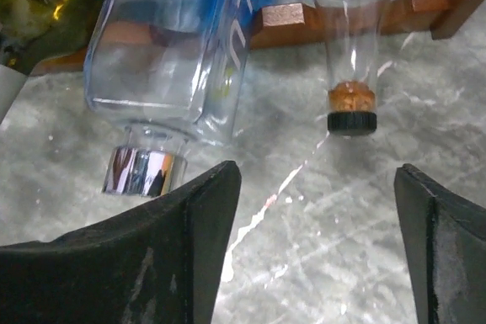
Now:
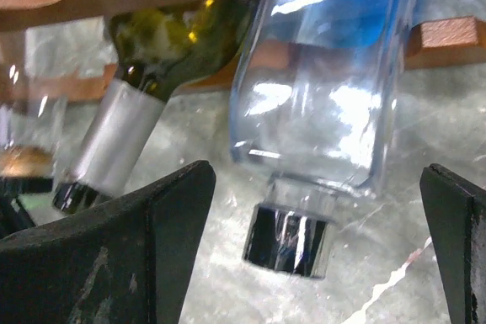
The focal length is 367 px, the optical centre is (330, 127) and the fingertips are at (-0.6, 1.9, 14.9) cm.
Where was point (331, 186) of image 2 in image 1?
[177, 128]
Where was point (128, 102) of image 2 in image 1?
out of view
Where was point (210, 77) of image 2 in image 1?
[76, 54]
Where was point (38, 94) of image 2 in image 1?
out of view
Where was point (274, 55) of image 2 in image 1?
[124, 28]
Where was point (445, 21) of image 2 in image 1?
[281, 5]
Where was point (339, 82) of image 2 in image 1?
[180, 51]
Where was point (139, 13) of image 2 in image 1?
out of view
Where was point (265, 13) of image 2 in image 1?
out of view
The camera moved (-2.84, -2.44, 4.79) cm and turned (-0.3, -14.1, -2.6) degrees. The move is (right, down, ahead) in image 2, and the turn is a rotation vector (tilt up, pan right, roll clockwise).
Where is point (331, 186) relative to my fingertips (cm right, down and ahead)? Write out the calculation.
In image 1: (177, 128)
Lens distortion: small
With the camera's turn undone = (177, 128) rotated by (0.3, 14.1, 2.6) degrees = (275, 122)
Parallax in y = 122 - 186 = -64 px
Pixels from centre = 122 - 127 = -5 px
Depth = (focal length × move down - pixels from centre × move ahead) / parallax = (367 × (-2.44) - (-5) × 4.79) / (-64) = (-895.48 - (-23.95)) / (-64) = -871.53 / (-64) = 13.6 cm
Right of the camera = (x - centre x) × depth / focal length = (331 - 330) × 13.6 / 367 = 0.0 cm
Down from the camera = (y - centre y) × depth / focal length = (186 - 127) × 13.6 / 367 = 2.2 cm
Offset = (right, down, depth) - fingertips = (0.0, 2.2, 13.6) - (-0.6, 1.9, 14.9) = (0.6, 0.3, -1.3) cm
If I closed now, would that point be between the fingertips? yes
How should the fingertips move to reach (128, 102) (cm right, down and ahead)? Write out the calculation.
In image 1: out of view, so can't triangulate
Depth ≈ 18.1 cm
Right of the camera = (x - centre x) × depth / focal length = (128 - 330) × 18.1 / 367 = -10.0 cm
Down from the camera = (y - centre y) × depth / focal length = (102 - 127) × 18.1 / 367 = -1.2 cm
Offset = (right, down, depth) - fingertips = (-10.0, -1.2, 18.1) - (-0.6, 1.9, 14.9) = (-9.4, -3.1, 3.2) cm
If I closed now, would that point be between the fingertips? no
